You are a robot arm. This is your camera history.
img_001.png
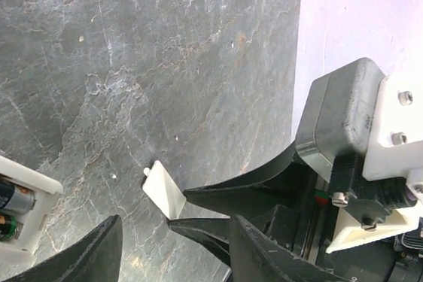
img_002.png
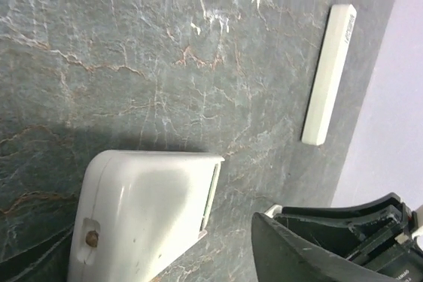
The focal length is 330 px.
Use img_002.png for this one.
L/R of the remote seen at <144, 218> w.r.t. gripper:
left
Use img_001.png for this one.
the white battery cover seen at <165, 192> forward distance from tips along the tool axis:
0.07 metres
